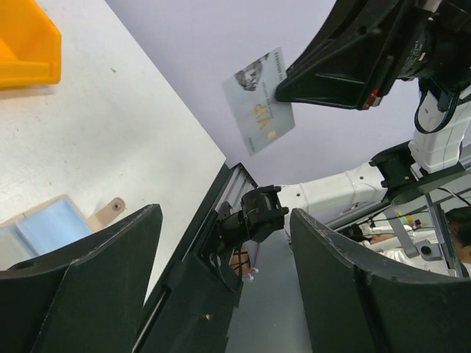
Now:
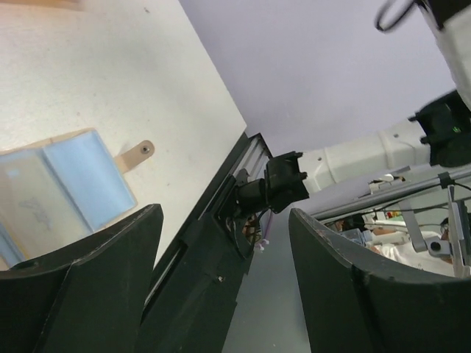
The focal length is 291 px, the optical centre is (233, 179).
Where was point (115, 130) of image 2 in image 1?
[88, 191]
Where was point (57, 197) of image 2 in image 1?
hidden
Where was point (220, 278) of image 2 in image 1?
[207, 316]
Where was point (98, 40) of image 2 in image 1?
[67, 110]
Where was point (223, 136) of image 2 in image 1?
[201, 173]
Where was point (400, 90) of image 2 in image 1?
hidden
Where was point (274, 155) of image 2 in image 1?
[257, 182]
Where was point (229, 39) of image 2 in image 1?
[197, 81]
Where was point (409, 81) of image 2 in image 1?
hidden
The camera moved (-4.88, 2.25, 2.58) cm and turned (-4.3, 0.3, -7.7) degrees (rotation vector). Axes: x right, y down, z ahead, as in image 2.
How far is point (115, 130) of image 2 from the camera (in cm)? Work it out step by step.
In image 1: (88, 191)
Lens distortion: small
With the camera's turn undone = (88, 191) rotated by (4.3, -0.3, 7.7) degrees = (87, 149)
Disparity in x = 87 - 115 = -28 px
Pixels from centre = 87 - 233 = -146 px
Depth = (focal length * move right - pixels from centre * move ahead) / disparity = (291 * (-4.88) - (-146) * 2.58) / (-28) = (-1420.08 - (-376.68)) / (-28) = -1043.4 / (-28) = 37.3 cm
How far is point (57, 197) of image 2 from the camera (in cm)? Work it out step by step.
In image 1: hidden, so can't triangulate
Depth by eye ≈ 26.5 cm
